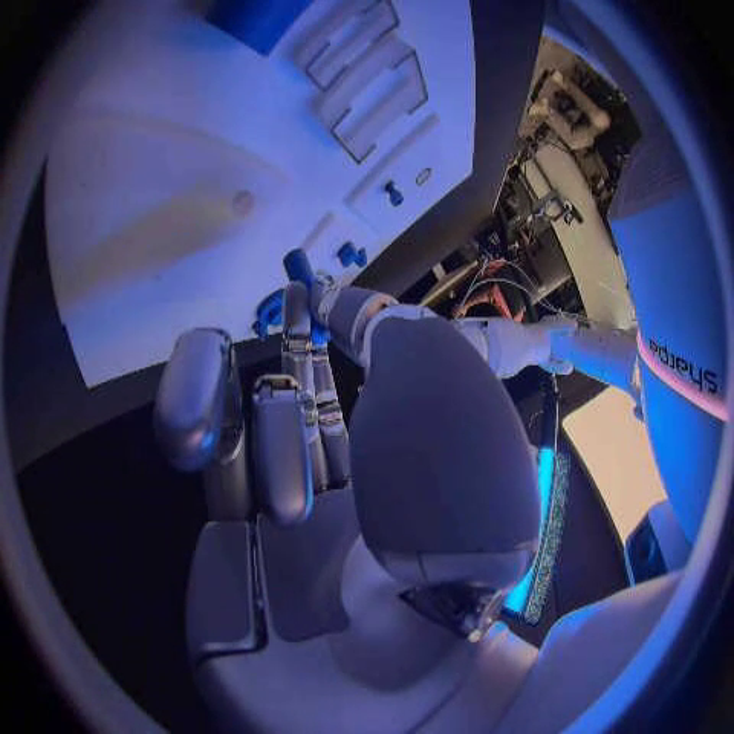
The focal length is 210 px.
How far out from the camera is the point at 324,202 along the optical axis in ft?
0.55

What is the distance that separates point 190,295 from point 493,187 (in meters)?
0.54

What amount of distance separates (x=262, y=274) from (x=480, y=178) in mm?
376

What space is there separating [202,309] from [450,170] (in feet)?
1.08

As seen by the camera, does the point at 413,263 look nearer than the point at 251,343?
No

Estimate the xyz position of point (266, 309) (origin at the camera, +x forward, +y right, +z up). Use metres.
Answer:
(0.246, -0.122, 0.058)

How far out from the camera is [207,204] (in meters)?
0.10

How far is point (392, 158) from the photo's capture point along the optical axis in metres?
0.15

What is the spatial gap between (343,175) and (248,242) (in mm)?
95

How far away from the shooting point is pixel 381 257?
357mm

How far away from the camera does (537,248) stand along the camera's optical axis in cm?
103.3

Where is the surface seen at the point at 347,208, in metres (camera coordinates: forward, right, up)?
(0.191, -0.014, 0.131)

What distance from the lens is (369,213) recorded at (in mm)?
215

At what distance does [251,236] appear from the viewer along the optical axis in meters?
0.15

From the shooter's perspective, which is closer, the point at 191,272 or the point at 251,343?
the point at 191,272

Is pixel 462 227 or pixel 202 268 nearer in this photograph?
pixel 202 268

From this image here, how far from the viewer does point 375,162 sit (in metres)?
0.15
